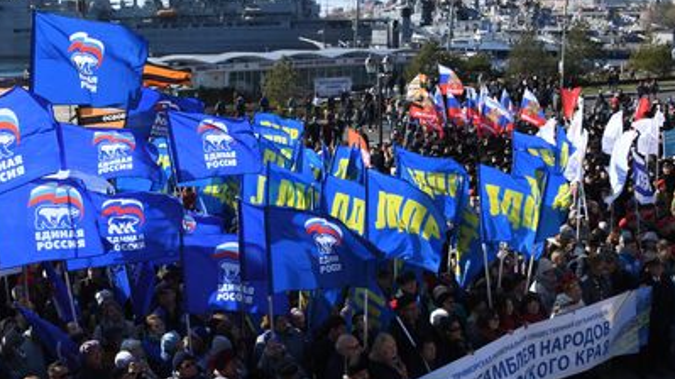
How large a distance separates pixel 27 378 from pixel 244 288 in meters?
2.54

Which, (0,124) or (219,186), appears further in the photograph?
(219,186)

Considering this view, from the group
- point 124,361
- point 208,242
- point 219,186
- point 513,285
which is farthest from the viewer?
point 219,186

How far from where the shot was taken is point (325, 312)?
31.8ft

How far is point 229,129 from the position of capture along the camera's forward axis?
11.6 m

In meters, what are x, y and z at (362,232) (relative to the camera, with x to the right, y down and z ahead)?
(0.27, 0.46, 10.12)

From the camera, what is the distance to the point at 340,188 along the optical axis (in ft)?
33.8

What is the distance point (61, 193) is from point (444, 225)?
12.7 ft

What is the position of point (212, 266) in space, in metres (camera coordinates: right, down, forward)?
(-1.22, 0.75, 9.18)

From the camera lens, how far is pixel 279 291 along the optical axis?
8.71 metres

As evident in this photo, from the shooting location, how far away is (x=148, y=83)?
60.0 ft

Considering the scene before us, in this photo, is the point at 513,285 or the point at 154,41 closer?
the point at 513,285

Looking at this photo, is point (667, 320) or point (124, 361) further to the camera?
point (667, 320)

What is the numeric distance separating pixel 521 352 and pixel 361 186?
248 cm

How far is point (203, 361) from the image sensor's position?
802 cm

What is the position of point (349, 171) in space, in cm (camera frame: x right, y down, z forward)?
(17, -26, 1380)

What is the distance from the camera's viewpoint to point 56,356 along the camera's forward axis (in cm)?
826

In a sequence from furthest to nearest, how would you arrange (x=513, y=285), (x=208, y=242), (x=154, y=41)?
1. (x=154, y=41)
2. (x=513, y=285)
3. (x=208, y=242)

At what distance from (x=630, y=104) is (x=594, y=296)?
28.5 metres

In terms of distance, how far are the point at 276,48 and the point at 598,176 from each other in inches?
2500

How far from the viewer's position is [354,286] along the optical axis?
352 inches

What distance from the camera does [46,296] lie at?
1075 centimetres

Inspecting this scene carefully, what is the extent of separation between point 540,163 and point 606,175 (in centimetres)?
821
